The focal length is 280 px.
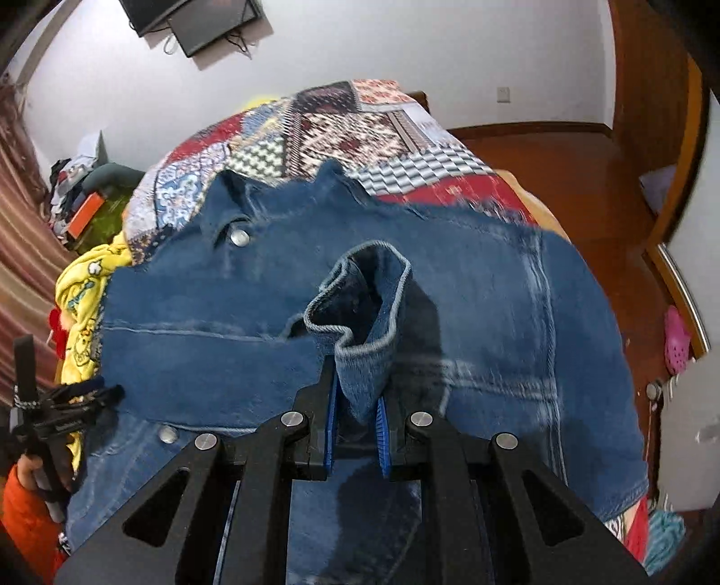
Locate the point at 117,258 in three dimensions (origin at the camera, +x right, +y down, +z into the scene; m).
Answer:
(-0.581, -0.096, 0.505)

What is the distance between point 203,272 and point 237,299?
2.93 inches

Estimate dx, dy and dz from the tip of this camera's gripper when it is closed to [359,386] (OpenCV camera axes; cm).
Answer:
(0.2, -0.8, -4.1)

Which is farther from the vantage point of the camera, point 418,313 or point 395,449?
point 418,313

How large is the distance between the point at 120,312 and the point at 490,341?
0.430 meters

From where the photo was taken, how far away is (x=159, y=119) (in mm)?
1013

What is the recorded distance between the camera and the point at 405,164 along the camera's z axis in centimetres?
33.5

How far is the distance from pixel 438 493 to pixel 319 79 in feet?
4.815

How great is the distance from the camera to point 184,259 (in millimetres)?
291

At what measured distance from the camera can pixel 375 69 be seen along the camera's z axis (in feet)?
3.244

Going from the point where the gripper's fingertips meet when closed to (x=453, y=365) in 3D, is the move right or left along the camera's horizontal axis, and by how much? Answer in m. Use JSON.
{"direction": "right", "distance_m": 0.058}

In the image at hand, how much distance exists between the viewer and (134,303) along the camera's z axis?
0.290 m

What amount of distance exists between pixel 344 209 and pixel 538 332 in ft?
0.649

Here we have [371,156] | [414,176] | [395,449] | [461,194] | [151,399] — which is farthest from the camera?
[371,156]

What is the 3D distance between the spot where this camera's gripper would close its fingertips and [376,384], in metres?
0.042

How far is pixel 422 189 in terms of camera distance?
277mm

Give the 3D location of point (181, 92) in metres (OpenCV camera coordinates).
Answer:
(-0.872, -1.057, 0.930)

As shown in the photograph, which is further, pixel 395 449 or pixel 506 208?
pixel 506 208

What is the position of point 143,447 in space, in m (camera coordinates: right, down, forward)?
(-0.168, 0.122, 0.153)

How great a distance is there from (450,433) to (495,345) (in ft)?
0.318

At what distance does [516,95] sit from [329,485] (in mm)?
1764

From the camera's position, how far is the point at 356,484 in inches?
4.74

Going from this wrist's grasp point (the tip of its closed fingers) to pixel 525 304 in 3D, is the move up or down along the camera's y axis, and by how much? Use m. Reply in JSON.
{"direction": "up", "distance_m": 0.032}

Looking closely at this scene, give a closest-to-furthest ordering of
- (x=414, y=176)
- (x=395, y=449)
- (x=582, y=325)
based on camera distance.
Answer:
1. (x=395, y=449)
2. (x=582, y=325)
3. (x=414, y=176)

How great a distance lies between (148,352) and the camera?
23.0 cm

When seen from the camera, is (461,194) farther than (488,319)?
Yes

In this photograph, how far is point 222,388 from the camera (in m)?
0.185
